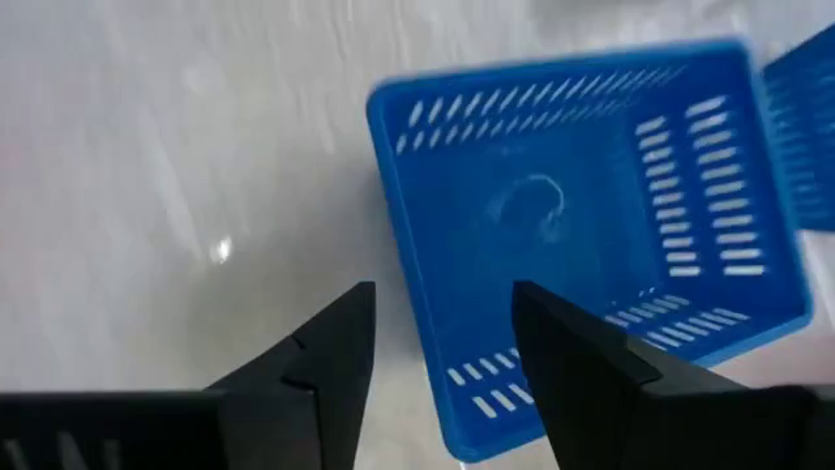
Side of the blue basket at column 801, row 72 with respect to the end effector: left or right?
Answer: Right.
How much approach distance remains between the fingertips and the blue basket at column 801, row 72?
Answer: 11.6cm.
